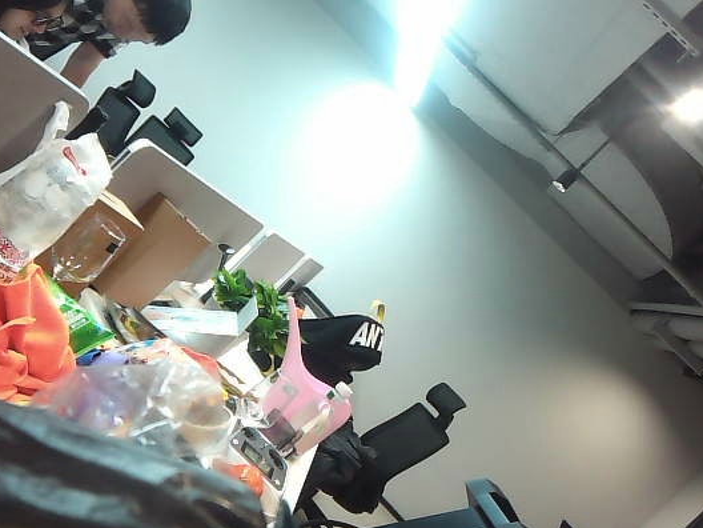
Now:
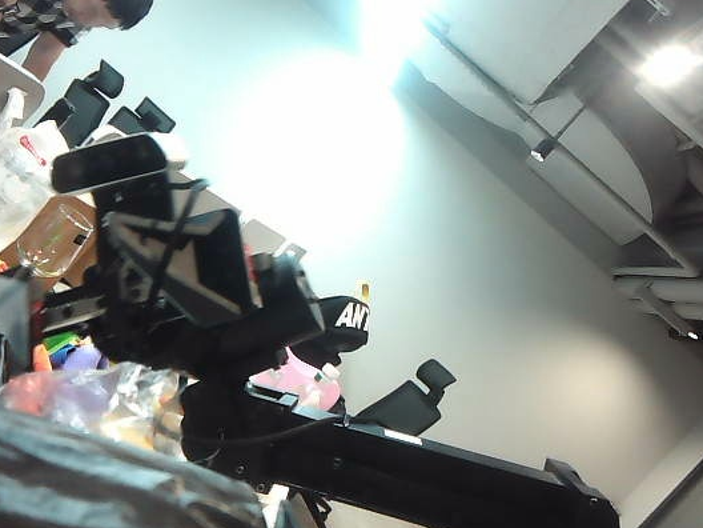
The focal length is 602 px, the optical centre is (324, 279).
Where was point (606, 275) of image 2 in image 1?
[622, 309]
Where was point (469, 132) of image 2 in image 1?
[491, 159]
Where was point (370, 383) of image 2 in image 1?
[379, 403]
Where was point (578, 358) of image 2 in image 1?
[590, 391]
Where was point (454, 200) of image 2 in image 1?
[473, 225]
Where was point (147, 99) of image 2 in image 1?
[176, 109]
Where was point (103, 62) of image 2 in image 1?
[136, 72]
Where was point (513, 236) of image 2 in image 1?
[530, 265]
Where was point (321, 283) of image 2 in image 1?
[335, 300]
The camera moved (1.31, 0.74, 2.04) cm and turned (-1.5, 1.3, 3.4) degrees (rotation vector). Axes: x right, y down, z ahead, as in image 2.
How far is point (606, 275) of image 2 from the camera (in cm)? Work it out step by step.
Same point in image 1: (622, 309)
Lens distortion: small
With the camera's turn undone = (622, 309) rotated by (1.5, -1.3, -3.4) degrees = (606, 276)
Shift in y = 276 − 275 = 1 px, too small to triangulate
Depth by eye ≈ 501.8 cm
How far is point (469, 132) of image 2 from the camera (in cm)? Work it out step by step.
Same point in image 1: (491, 159)
Lens distortion: small
With the camera's turn undone = (491, 159) rotated by (1.5, -1.3, -3.4) degrees = (469, 134)
Shift in y = 134 − 132 = 2 px, too small to triangulate
Depth by eye ≈ 489.6 cm
